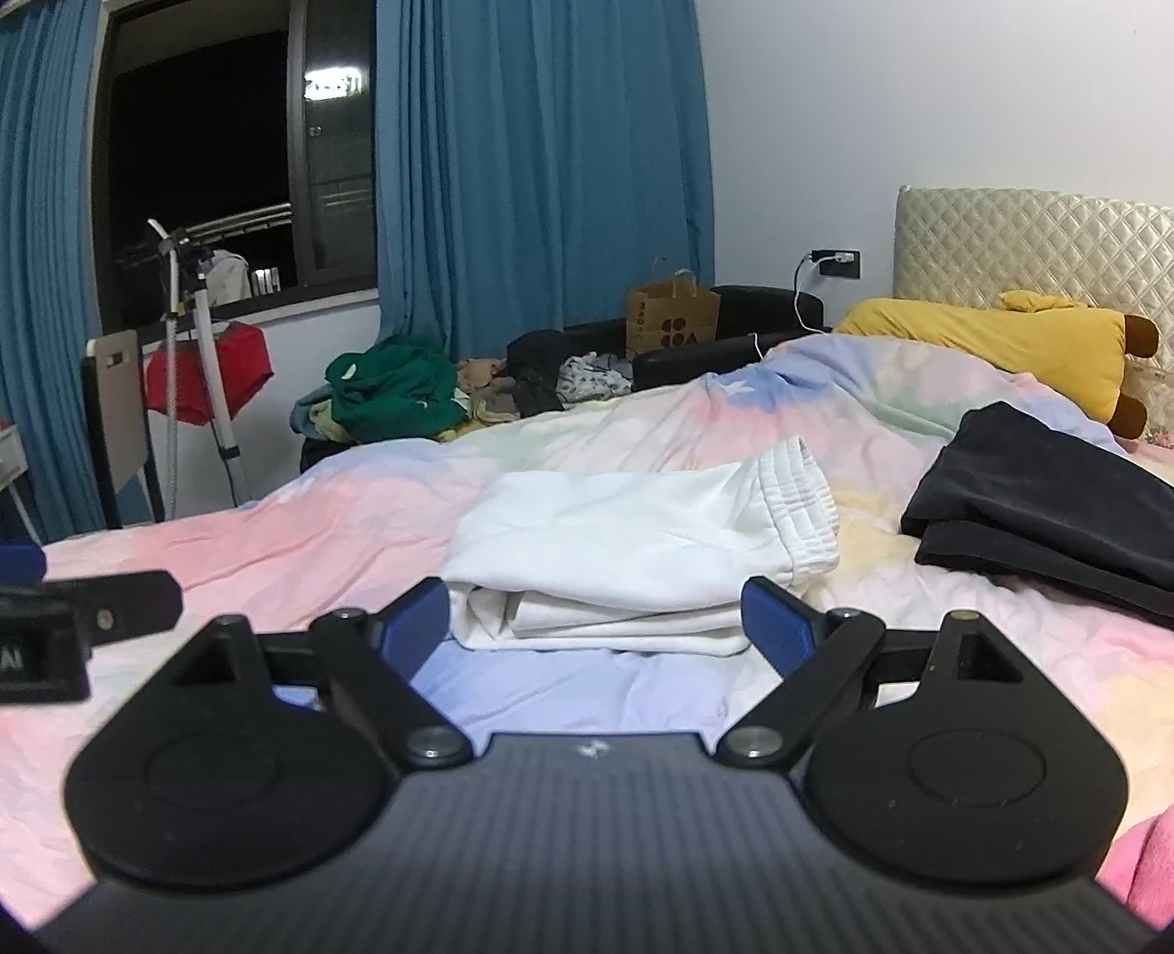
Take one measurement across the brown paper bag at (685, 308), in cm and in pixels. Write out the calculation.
Actual size ≈ 40.6 cm
Endpoints: (625, 322), (721, 300)
Apparent size = √((721 − 625)² + (322 − 300)²) = 98 px
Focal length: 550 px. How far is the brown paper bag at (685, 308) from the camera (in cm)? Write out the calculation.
Depth = focal length × actual size ÷ apparent size = 550 × 40.6 ÷ 98 = 227.9 cm
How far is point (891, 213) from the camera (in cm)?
157.5
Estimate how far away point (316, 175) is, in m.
1.775
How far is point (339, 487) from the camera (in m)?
0.637
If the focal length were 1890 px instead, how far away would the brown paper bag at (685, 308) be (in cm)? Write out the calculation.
Depth = focal length × actual size ÷ apparent size = 1890 × 40.6 ÷ 98 = 783.0 cm
